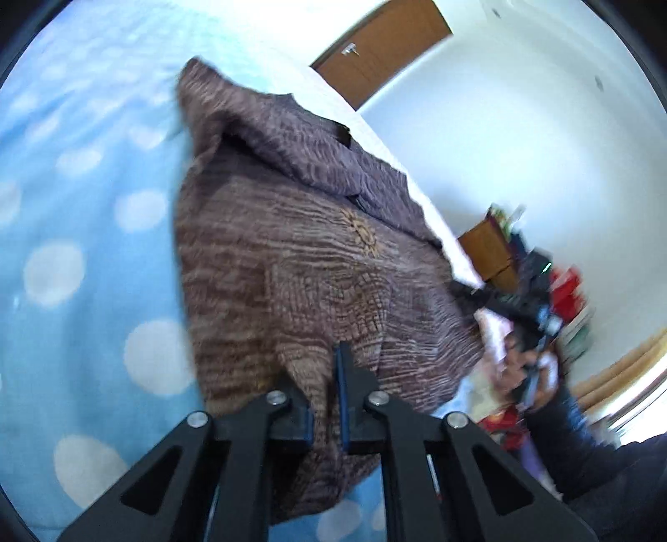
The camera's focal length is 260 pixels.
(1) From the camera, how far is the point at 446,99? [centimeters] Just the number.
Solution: 185.3
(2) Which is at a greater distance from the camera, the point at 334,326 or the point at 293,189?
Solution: point at 293,189
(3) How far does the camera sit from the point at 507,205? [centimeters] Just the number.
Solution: 167.1
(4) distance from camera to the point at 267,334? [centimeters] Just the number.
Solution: 11.0
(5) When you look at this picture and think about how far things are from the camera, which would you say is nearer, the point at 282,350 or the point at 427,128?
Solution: point at 282,350
